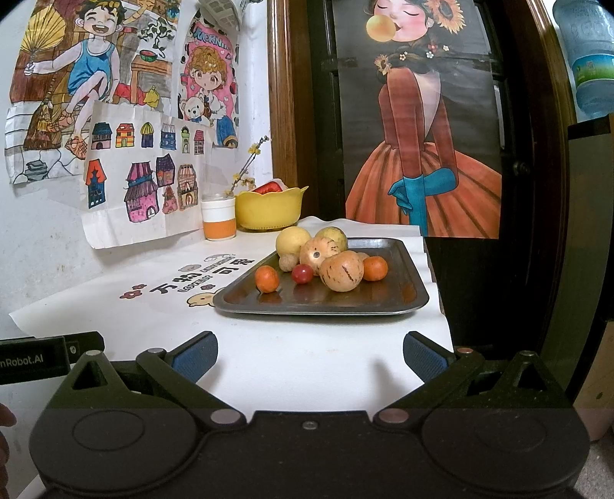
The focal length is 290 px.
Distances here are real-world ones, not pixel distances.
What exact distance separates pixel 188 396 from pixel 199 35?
79.6cm

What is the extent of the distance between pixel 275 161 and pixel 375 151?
361mm

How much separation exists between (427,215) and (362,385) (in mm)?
913

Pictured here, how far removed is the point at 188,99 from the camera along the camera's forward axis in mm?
542

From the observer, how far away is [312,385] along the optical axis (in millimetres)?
163

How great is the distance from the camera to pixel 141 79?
1.304ft

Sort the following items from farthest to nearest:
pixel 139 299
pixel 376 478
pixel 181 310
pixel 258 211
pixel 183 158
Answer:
pixel 258 211
pixel 183 158
pixel 139 299
pixel 181 310
pixel 376 478

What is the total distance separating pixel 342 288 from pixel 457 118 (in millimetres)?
897

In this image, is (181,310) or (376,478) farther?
(181,310)

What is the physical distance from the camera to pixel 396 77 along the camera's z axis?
831 millimetres

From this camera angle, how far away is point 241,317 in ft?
0.837

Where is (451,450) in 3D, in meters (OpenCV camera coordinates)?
(0.027, 0.035, 0.041)

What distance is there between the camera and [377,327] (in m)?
0.227

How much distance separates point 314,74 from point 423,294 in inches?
38.98

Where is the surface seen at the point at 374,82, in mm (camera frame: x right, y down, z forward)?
(230, -648, 858)

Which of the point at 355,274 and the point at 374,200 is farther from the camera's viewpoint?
the point at 374,200

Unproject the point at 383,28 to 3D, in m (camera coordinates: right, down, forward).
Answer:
(0.275, -0.882, 0.780)

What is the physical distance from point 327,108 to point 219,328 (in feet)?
3.086

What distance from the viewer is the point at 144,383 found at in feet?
0.235

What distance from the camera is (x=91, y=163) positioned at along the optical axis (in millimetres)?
343

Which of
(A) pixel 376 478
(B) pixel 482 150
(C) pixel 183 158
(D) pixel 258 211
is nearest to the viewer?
(A) pixel 376 478

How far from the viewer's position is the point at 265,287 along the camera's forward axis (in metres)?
0.305

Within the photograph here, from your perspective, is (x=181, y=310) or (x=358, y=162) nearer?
(x=181, y=310)
